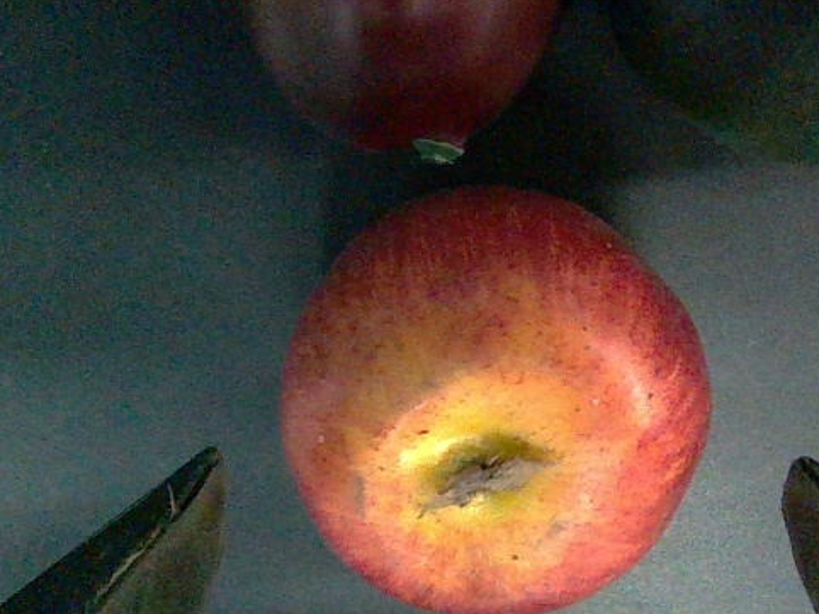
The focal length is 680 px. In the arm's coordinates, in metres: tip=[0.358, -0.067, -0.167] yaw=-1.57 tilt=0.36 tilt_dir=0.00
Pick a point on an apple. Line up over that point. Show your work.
Apple: pixel (497, 403)
Spot straight below the gripper: (500, 470)
Error right in the picture ≈ -0.001 m
Error up in the picture ≈ 0.010 m
Picture right, in the arm's axes = (cos(yaw), sin(yaw)) = (cos(-1.57), sin(-1.57)) = (0.001, -1.000)
Picture up, in the arm's axes = (-sin(yaw), cos(yaw)) = (1.000, 0.001)
Move = error right · picture right + error up · picture up = -0.001 · (0.001, -1.000) + 0.010 · (1.000, 0.001) = (0.010, 0.001) m
New position = tip + move = (0.358, -0.067) + (0.010, 0.001) = (0.368, -0.066) m
Distance to move = √(0.010² + 0.001²) = 0.010 m
Lined up before the move (within 0.02 m)? 0.010 < 0.02, so yes
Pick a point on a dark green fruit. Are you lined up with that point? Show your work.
Dark green fruit: pixel (806, 29)
Spot straight below the gripper: (500, 470)
Error right in the picture ≈ 0.041 m
Error up in the picture ≈ 0.065 m
Picture right, in the arm's axes = (cos(yaw), sin(yaw)) = (cos(-1.57), sin(-1.57)) = (0.001, -1.000)
Picture up, in the arm's axes = (-sin(yaw), cos(yaw)) = (1.000, 0.001)
Move = error right · picture right + error up · picture up = 0.041 · (0.001, -1.000) + 0.065 · (1.000, 0.001) = (0.065, -0.041) m
New position = tip + move = (0.358, -0.067) + (0.065, -0.041) = (0.423, -0.108) m
Distance to move = √(0.065² + (-0.041)²) = 0.077 m
Lined up (within 0.02 m)? 0.077 ≥ 0.02, so no
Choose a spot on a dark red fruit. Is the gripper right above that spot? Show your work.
Dark red fruit: pixel (400, 19)
Spot straight below the gripper: (500, 470)
Error right in the picture ≈ -0.016 m
Error up in the picture ≈ 0.066 m
Picture right, in the arm's axes = (cos(yaw), sin(yaw)) = (cos(-1.57), sin(-1.57)) = (0.001, -1.000)
Picture up, in the arm's axes = (-sin(yaw), cos(yaw)) = (1.000, 0.001)
Move = error right · picture right + error up · picture up = -0.016 · (0.001, -1.000) + 0.066 · (1.000, 0.001) = (0.066, 0.016) m
New position = tip + move = (0.358, -0.067) + (0.066, 0.016) = (0.424, -0.051) m
Distance to move = √(0.066² + 0.016²) = 0.068 m
Lined up (within 0.02 m)? 0.068 ≥ 0.02, so no
